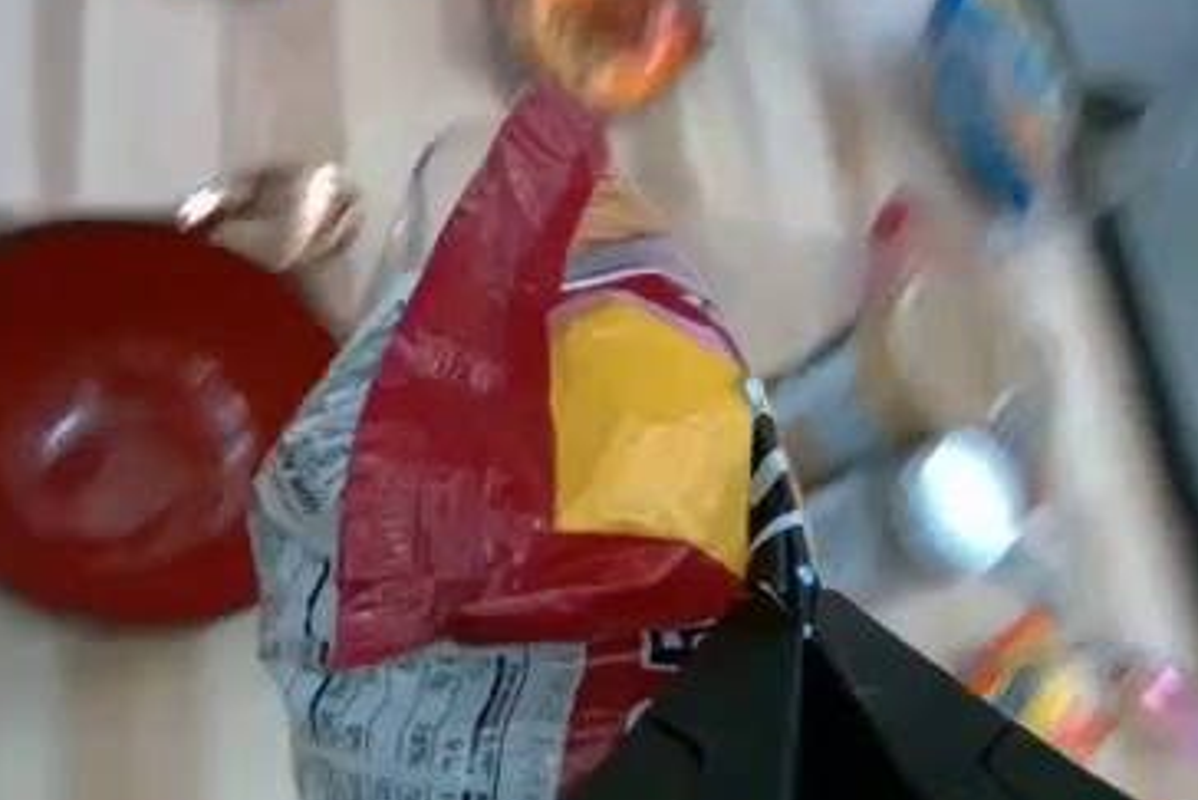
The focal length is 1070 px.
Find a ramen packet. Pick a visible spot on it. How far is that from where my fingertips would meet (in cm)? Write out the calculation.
Where the fingertips would meet: at (802, 631), depth ≈ 10.9 cm
Ramen packet: at (524, 511), depth ≈ 10.9 cm
Forward = object depth − fingertip depth = 10.9 − 10.9 = 0.0 cm
Right of the fingertips ≈ -2.8 cm
Down from the fingertips ≈ -1.2 cm
Distance = √(forward² + right² + down²) = √(0.0² + (-2.8)² + (-1.2)²) = 3.0 cm
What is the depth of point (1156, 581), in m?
0.615
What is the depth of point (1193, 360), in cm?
255.6
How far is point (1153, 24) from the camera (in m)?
3.129
